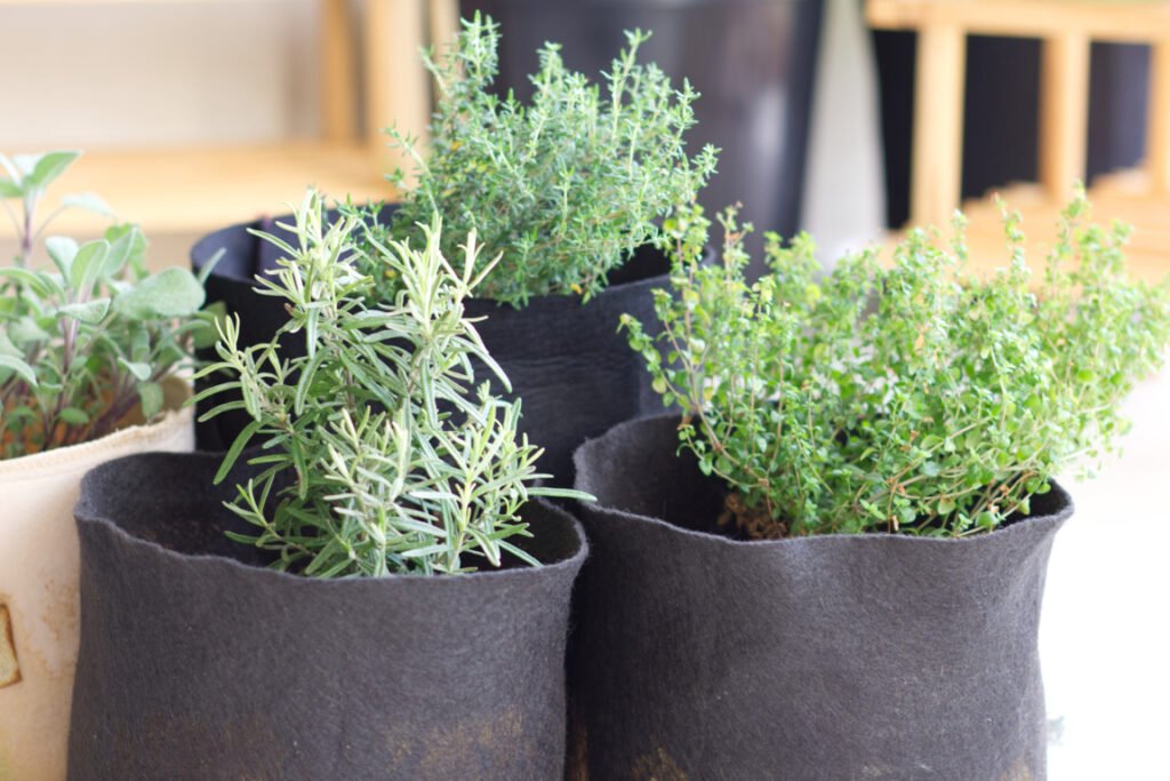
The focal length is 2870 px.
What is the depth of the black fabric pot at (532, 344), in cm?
141.5
